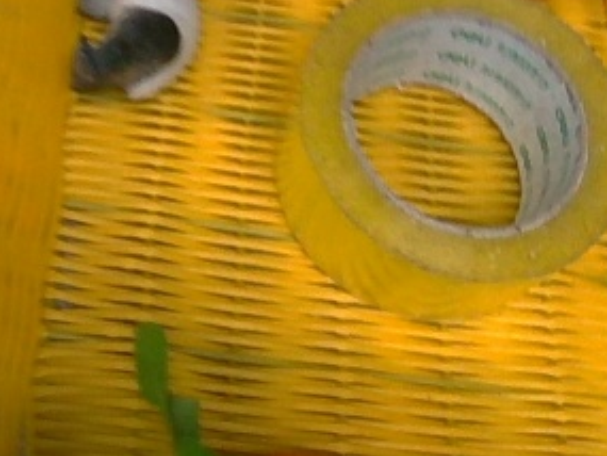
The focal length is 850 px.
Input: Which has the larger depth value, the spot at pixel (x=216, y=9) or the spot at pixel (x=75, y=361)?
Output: spot at pixel (x=216, y=9)
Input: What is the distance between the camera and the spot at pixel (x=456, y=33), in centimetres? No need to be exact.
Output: 30
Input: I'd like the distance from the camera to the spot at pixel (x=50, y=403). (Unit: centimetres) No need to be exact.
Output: 26
